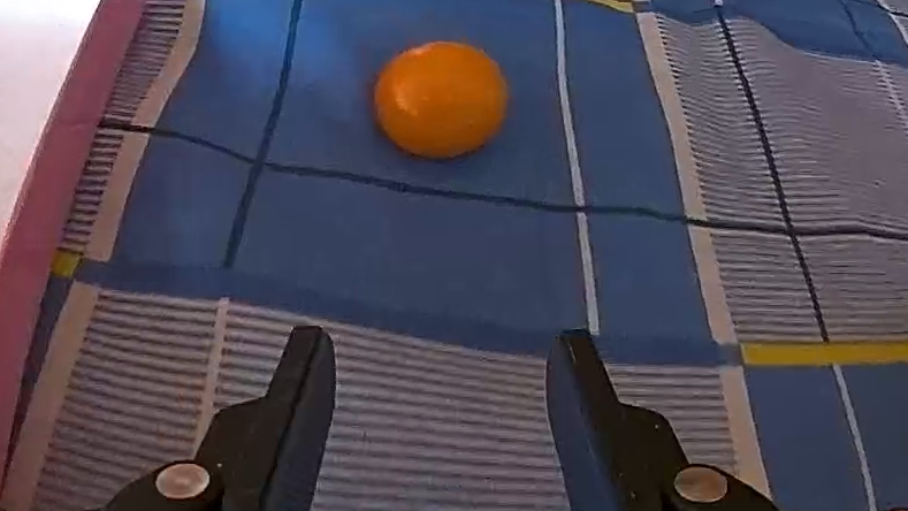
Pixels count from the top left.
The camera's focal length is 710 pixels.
I need the width of the stray orange at 440,99. -> It measures about 3.9 cm.
Can you tell me whether the blue checked cloth or the stray orange at 440,99 is closer to the camera? -> That would be the stray orange.
Any idea how far the stray orange at 440,99 is from the blue checked cloth at 760,140? -> They're about 12.6 cm apart.
